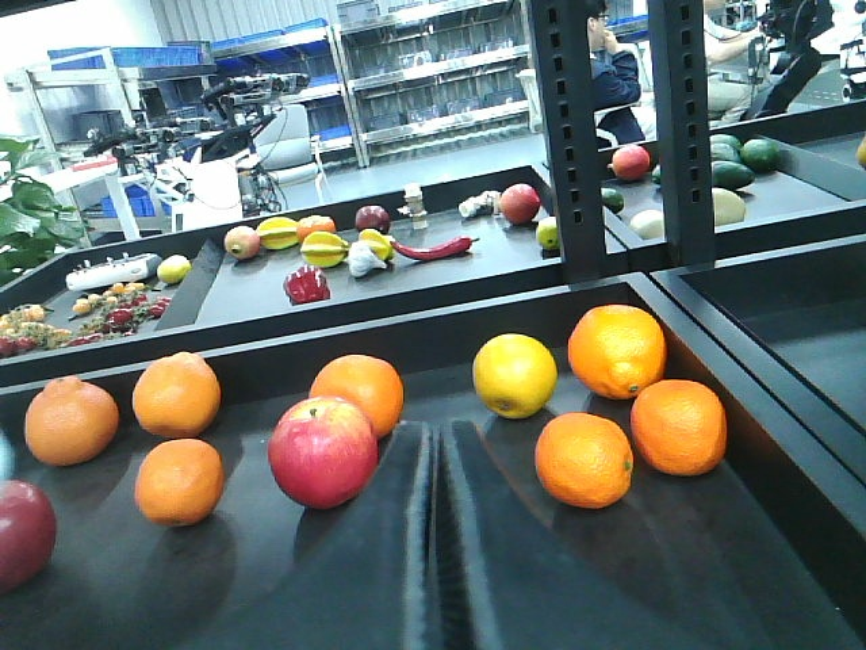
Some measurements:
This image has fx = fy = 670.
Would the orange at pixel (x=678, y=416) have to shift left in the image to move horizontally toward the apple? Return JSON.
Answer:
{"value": "yes"}
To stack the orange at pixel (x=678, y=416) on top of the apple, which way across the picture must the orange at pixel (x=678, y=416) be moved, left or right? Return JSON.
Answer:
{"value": "left"}
